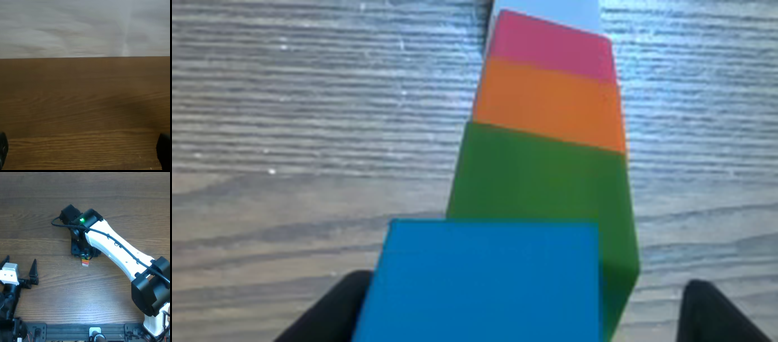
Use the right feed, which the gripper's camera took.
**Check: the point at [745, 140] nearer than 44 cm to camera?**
yes

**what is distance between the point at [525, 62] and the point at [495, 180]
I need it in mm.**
Best guess: 38 mm.

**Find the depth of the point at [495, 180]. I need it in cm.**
11 cm, roughly.

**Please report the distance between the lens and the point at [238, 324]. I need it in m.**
Its depth is about 0.26 m.

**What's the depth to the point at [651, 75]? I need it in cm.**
19 cm or so.

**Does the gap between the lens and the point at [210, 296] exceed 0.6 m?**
no

